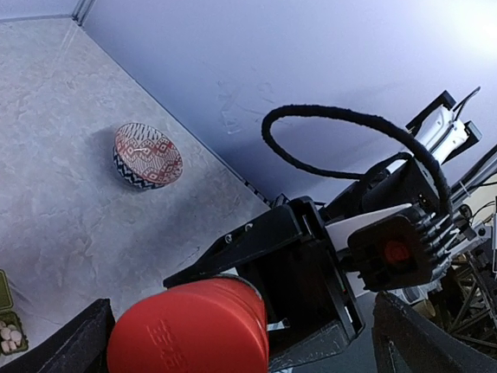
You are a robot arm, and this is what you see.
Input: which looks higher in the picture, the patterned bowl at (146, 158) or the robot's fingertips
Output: the patterned bowl at (146, 158)
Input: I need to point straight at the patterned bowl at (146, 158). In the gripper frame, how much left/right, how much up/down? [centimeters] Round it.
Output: left 16cm; down 12cm
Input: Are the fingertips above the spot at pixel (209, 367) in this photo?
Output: yes
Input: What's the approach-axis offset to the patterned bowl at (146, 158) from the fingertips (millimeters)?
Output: 386mm
